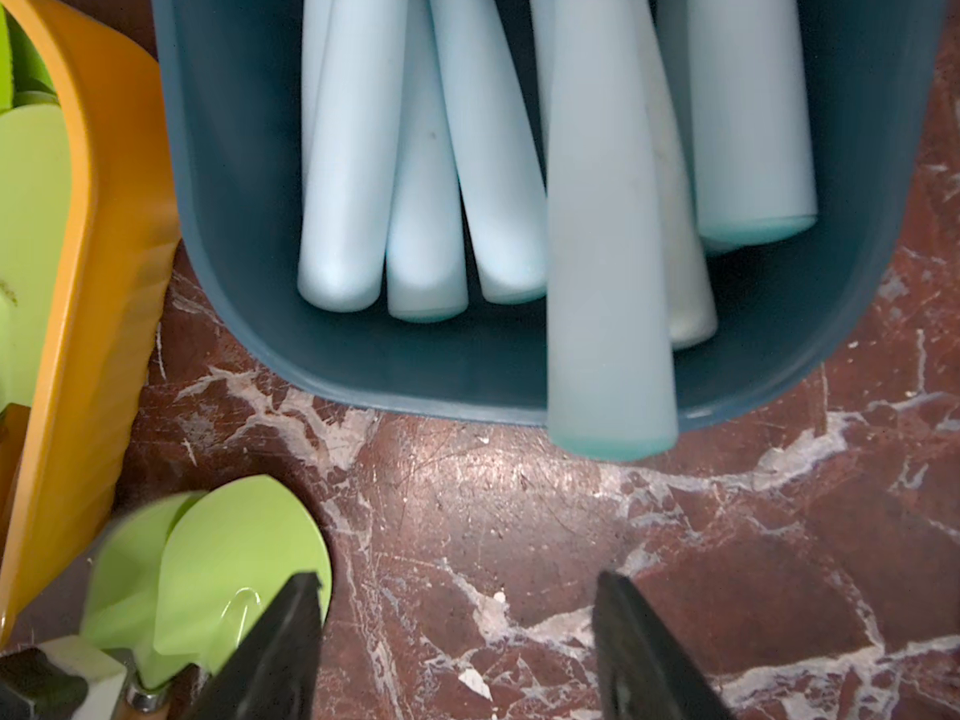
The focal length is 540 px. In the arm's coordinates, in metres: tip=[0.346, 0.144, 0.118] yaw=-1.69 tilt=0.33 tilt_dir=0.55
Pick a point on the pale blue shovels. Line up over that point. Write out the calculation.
Pale blue shovels: pixel (484, 136)
Where the gripper would land: (521, 366)
Gap right in the image: about -0.010 m
Gap up in the image: about 0.075 m
Image right, in the arm's axes = (cos(yaw), sin(yaw)) = (cos(-1.69), sin(-1.69)) = (-0.119, -0.993)
Image up, in the arm's axes = (-sin(yaw), cos(yaw)) = (0.993, -0.119)
Move = gap right * image right + gap up * image up = -0.010 * (-0.119, -0.993) + 0.075 * (0.993, -0.119) = (0.076, 0.001) m
Goal = tip + move = (0.346, 0.144) + (0.076, 0.001) = (0.422, 0.145) m
Length of the move = sqrt(0.076^2 + 0.001^2) = 0.076 m
Lined up to begin with (within 0.02 m)? 0.076 >= 0.02, so no
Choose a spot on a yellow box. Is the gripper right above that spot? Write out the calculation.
Yellow box: pixel (126, 268)
Where the gripper would land: (521, 366)
Gap right in the image: about -0.127 m
Gap up in the image: about 0.036 m
Image right, in the arm's axes = (cos(yaw), sin(yaw)) = (cos(-1.69), sin(-1.69)) = (-0.119, -0.993)
Image up, in the arm's axes = (-sin(yaw), cos(yaw)) = (0.993, -0.119)
Move = gap right * image right + gap up * image up = -0.127 * (-0.119, -0.993) + 0.036 * (0.993, -0.119) = (0.051, 0.122) m
Goal = tip + move = (0.346, 0.144) + (0.051, 0.122) = (0.397, 0.266) m
Length of the move = sqrt(0.051^2 + 0.122^2) = 0.132 m
Lined up (within 0.02 m)? 0.132 >= 0.02, so no
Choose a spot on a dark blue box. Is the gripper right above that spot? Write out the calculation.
Dark blue box: pixel (216, 136)
Where the gripper would land: (521, 366)
Gap right in the image: about -0.081 m
Gap up in the image: about 0.075 m
Image right, in the arm's axes = (cos(yaw), sin(yaw)) = (cos(-1.69), sin(-1.69)) = (-0.119, -0.993)
Image up, in the arm's axes = (-sin(yaw), cos(yaw)) = (0.993, -0.119)
Move = gap right * image right + gap up * image up = -0.081 * (-0.119, -0.993) + 0.075 * (0.993, -0.119) = (0.084, 0.072) m
Goal = tip + move = (0.346, 0.144) + (0.084, 0.072) = (0.430, 0.216) m
Length of the move = sqrt(0.084^2 + 0.072^2) = 0.111 m
Lined up (within 0.02 m)? 0.111 >= 0.02, so no
